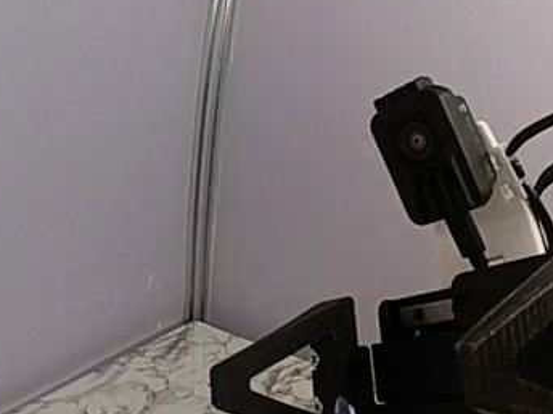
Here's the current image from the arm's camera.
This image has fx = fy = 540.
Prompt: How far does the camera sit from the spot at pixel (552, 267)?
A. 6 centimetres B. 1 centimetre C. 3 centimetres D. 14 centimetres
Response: D. 14 centimetres

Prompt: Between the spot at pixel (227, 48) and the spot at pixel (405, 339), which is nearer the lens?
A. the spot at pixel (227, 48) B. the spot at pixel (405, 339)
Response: B. the spot at pixel (405, 339)

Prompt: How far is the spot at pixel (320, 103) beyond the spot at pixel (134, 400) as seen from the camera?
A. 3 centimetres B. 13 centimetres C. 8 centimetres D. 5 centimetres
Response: B. 13 centimetres

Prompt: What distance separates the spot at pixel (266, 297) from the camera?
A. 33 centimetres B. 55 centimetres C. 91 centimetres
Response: C. 91 centimetres

